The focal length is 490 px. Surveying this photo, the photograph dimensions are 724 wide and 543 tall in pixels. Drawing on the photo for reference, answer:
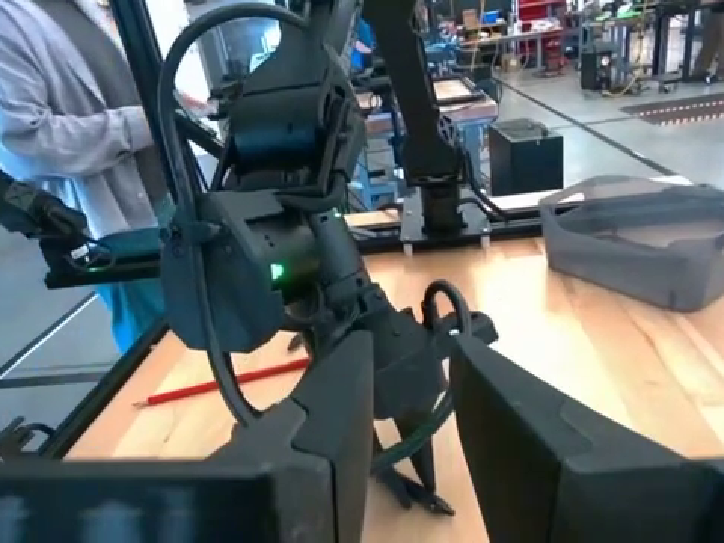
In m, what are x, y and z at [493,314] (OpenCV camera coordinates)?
(0.139, 0.045, 0.512)

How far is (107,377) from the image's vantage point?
1.707 ft

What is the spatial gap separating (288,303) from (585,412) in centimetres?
20.5

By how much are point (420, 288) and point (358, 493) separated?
52.0 centimetres

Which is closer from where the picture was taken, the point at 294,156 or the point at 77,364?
the point at 294,156

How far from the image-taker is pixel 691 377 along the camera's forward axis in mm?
382

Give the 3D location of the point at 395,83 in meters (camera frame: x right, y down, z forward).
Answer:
(0.039, -0.213, 0.551)

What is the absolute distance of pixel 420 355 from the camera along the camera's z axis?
0.274 metres

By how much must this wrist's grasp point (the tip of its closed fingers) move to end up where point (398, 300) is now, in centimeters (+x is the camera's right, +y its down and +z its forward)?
(3.0, 1.7, 46.4)

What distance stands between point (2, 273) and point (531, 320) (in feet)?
13.089

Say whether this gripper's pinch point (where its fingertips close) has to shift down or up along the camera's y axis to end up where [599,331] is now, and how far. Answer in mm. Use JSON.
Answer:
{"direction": "down", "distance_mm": 39}

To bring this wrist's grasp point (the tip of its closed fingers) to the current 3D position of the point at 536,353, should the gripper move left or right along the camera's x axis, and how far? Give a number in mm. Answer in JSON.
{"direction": "right", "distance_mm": 146}

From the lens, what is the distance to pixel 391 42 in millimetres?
508

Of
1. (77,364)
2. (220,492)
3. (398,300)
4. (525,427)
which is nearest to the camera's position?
(220,492)

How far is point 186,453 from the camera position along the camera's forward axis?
0.404 metres

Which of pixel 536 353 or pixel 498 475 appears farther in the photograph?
pixel 536 353

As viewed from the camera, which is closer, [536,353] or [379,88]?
[536,353]

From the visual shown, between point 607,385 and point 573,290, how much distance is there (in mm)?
157

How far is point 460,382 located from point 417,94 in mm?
517

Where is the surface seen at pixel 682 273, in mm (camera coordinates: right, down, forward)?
(297, 2, 442)

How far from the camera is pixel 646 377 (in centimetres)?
39.1

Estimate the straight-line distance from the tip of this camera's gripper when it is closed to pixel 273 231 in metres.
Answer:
0.155

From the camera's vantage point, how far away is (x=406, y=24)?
1.608 ft

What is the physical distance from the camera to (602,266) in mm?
512

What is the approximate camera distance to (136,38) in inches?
24.16

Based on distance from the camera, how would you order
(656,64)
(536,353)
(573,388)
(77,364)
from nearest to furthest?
1. (573,388)
2. (536,353)
3. (77,364)
4. (656,64)

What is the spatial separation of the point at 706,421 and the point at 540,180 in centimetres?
215.0
